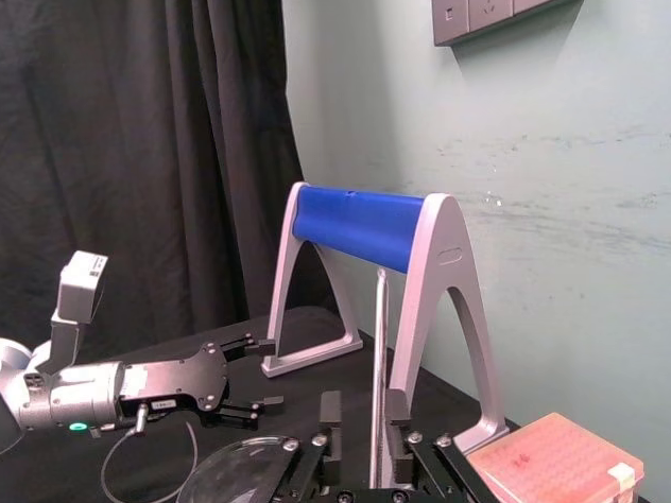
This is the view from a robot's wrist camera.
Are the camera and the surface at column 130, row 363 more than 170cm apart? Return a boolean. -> False
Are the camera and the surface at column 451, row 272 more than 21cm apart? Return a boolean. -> True
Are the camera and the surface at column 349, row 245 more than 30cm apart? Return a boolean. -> True
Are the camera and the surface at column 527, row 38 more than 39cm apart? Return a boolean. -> True
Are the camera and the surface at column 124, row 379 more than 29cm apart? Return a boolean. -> True
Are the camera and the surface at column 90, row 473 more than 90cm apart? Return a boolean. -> False
